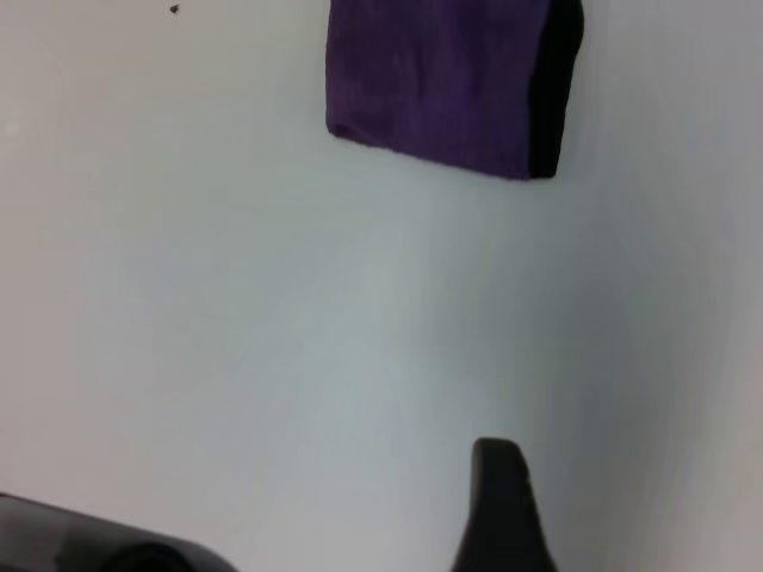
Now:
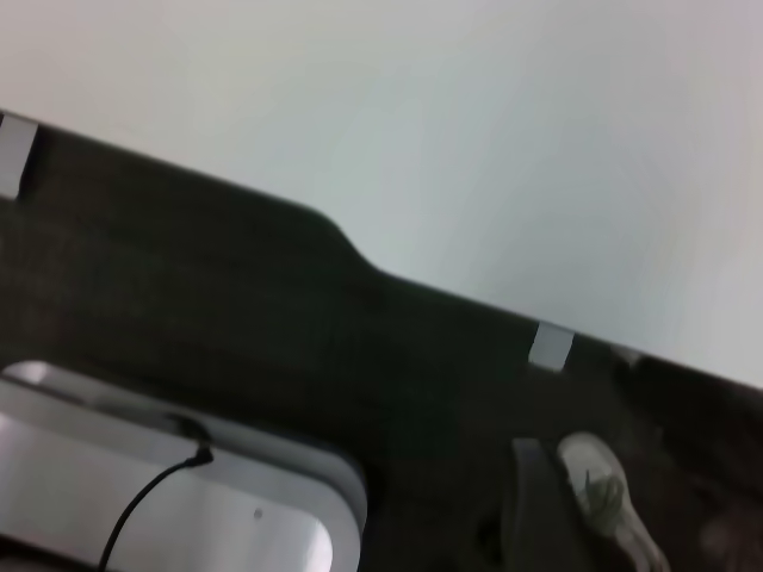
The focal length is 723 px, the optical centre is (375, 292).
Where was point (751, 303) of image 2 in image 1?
out of view
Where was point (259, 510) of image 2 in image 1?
out of view
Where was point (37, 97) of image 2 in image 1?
out of view
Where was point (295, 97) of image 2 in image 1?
[168, 385]
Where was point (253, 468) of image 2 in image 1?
out of view
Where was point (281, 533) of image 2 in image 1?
out of view
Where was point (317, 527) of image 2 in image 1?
out of view
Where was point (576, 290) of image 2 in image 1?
out of view
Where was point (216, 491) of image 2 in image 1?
out of view
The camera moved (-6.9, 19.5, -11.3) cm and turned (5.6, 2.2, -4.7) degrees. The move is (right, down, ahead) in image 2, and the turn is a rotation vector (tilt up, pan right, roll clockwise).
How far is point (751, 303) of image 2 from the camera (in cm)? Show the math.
Match in image 1: out of view, so can't triangulate
Depth ≈ 44.9 cm
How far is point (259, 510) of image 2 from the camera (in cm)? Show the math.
Match in image 1: out of view, so can't triangulate
Depth ≈ 81.9 cm
